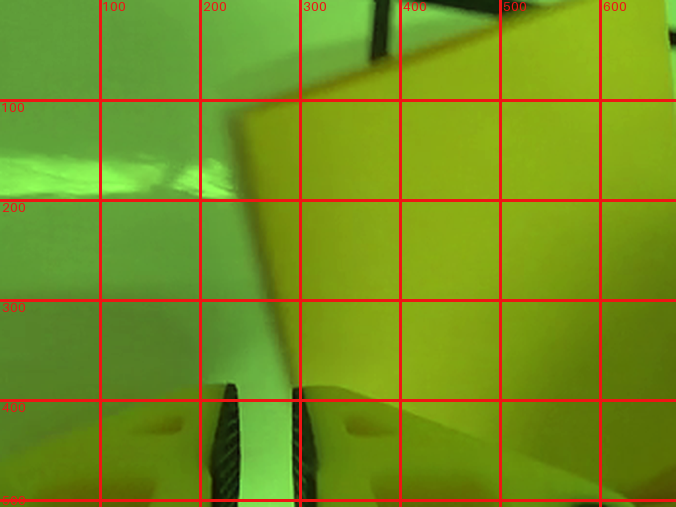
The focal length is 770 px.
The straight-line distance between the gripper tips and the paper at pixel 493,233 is 5cm.
